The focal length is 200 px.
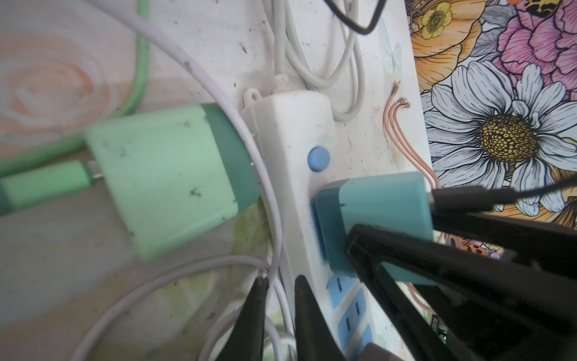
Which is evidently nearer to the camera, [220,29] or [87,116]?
[87,116]

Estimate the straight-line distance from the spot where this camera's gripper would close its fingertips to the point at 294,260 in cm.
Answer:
1.7

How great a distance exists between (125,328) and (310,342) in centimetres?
6.4

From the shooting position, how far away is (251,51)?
0.401ft

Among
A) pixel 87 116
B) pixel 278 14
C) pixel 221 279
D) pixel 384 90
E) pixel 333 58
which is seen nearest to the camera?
pixel 87 116

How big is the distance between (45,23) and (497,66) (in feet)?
2.14

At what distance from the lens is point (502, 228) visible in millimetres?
81

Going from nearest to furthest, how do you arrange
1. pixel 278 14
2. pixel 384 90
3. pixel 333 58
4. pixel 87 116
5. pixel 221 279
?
pixel 87 116 → pixel 221 279 → pixel 278 14 → pixel 333 58 → pixel 384 90

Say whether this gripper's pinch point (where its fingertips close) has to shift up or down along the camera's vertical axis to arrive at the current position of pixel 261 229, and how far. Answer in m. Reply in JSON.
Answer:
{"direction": "up", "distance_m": 0.021}

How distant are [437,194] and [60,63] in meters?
0.14

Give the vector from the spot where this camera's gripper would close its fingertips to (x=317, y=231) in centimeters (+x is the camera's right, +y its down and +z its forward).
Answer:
(2.0, -2.2, 1.3)

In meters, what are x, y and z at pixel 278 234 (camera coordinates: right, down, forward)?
(-0.001, 0.028, 0.101)

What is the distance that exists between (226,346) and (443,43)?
25.50 inches

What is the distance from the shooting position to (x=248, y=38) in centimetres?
12.1

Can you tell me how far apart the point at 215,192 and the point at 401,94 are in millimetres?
382

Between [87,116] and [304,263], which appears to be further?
[304,263]

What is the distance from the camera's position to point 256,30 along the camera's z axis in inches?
4.94

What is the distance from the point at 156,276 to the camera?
0.08 m

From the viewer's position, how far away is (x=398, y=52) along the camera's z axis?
35.9 cm

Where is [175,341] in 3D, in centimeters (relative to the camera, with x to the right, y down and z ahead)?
(-4.3, 6.3, 8.2)

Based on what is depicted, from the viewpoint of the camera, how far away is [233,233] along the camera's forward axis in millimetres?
104

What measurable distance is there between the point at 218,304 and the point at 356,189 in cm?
8.0

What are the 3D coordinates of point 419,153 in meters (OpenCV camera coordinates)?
(0.276, -0.037, 0.403)

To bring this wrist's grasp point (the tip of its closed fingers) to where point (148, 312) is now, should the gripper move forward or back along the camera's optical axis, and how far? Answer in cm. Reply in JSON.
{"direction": "back", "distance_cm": 1.8}

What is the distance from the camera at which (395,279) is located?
84mm

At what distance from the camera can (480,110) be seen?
455 millimetres
